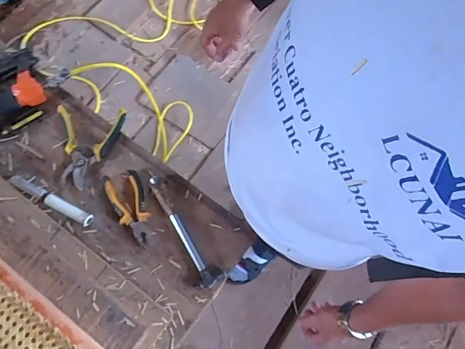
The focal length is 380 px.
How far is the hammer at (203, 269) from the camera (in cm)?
72.4
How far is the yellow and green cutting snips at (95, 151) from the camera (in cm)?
76.3
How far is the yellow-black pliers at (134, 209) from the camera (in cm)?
73.0
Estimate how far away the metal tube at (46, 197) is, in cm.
73.0
